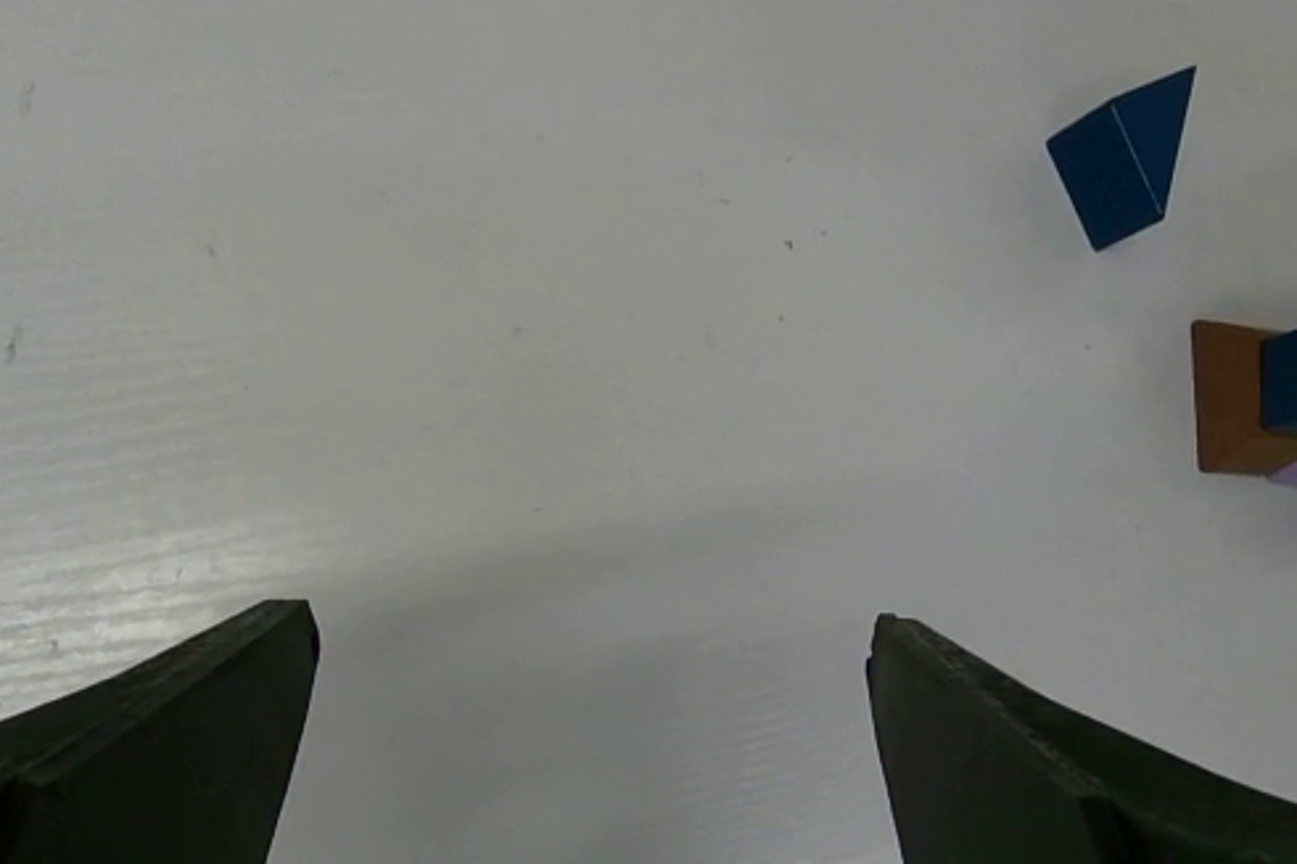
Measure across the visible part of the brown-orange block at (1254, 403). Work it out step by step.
Actual span ≈ 4.9 cm
Edge pixels: (1250, 328), (1258, 473)
Span in pixels = √((1258 - 1250)² + (473 - 328)²) = 145 px
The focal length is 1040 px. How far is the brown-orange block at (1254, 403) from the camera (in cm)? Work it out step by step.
Depth = focal length × actual span / span in pixels = 1040 × 4.9 / 145 = 35.1 cm
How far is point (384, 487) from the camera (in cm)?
26.1
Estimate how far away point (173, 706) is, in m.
0.11
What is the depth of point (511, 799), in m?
0.26
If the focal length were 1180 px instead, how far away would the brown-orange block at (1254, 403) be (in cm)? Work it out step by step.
Depth = focal length × actual span / span in pixels = 1180 × 4.9 / 145 = 39.9 cm
